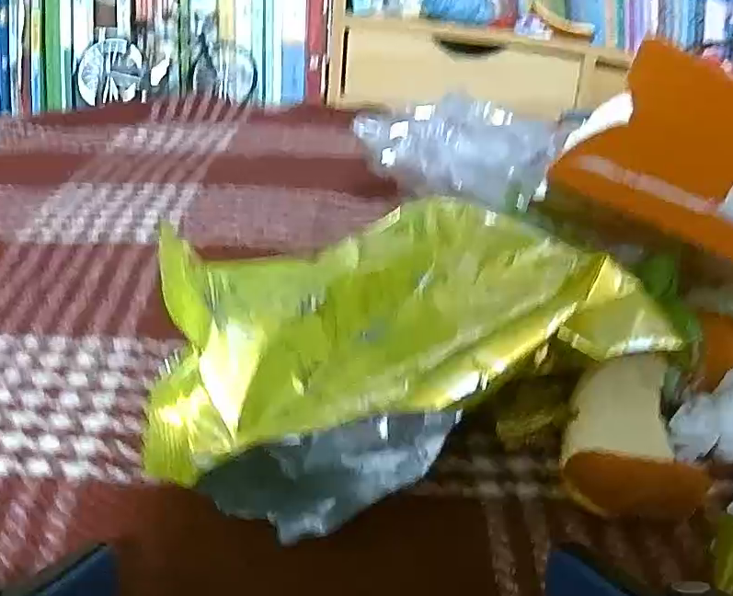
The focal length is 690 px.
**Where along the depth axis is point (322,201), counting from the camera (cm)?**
39.0 cm

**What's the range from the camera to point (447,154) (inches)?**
13.0 in

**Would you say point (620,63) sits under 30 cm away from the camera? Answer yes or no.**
No

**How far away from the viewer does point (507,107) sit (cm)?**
64.7 cm

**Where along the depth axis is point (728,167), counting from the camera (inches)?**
6.8 in

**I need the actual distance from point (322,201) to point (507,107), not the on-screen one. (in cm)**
33.2 cm

